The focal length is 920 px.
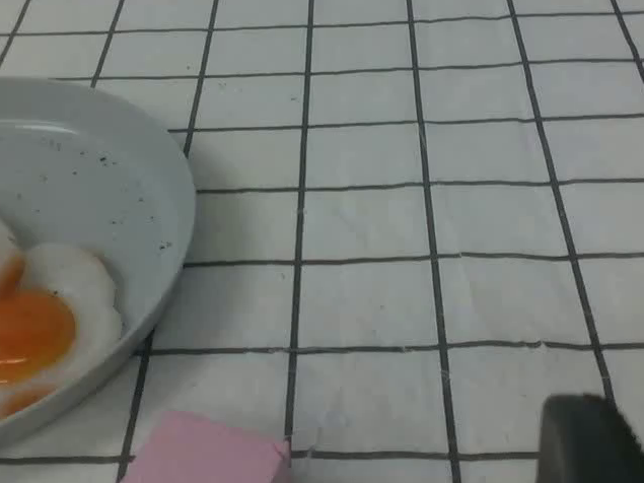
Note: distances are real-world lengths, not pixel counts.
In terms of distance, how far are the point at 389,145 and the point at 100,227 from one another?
117 mm

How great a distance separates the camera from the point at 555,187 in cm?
34.4

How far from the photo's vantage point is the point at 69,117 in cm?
37.6

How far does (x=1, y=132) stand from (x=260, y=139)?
0.11 metres

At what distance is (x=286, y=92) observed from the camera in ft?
1.30

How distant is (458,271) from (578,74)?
5.09 inches

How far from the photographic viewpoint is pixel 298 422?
27.3cm

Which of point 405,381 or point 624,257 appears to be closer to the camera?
point 405,381

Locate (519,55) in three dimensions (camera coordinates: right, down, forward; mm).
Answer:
(87, -82, 407)

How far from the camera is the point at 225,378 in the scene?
286 millimetres

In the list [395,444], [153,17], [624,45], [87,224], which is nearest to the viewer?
[395,444]

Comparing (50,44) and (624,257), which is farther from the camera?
(50,44)

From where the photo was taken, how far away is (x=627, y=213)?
1.088 ft

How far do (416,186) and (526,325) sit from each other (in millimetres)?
77

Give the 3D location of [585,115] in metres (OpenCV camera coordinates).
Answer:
(0.107, -0.051, 0.374)

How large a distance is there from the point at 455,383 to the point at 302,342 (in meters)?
0.05

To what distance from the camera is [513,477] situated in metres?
0.26

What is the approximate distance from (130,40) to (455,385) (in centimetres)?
24.4

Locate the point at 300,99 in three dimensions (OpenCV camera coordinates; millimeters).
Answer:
(-9, -60, 392)

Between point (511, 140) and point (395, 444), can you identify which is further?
point (511, 140)

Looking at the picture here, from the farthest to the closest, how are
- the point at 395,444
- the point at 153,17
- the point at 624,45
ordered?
1. the point at 153,17
2. the point at 624,45
3. the point at 395,444

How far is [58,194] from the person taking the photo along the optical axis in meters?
0.35

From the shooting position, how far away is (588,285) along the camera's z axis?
308 mm
